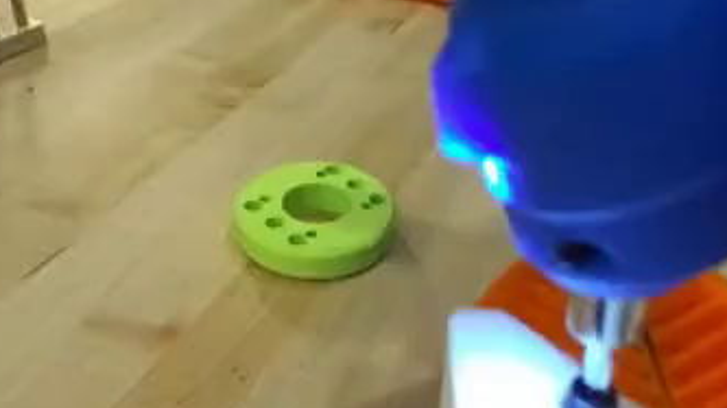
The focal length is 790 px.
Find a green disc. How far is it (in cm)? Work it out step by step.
Position in the image: (317, 210)
Endpoints: (234, 220), (394, 220)
Size in the image = 394 - 234 = 160 px
True size ≈ 8.5 cm
Distance from the camera = focal length × true size / size in the image = 790 × 8.5 / 160 = 42.0 cm
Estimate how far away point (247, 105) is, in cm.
55.8
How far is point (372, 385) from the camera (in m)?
0.36
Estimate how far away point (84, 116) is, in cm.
52.9
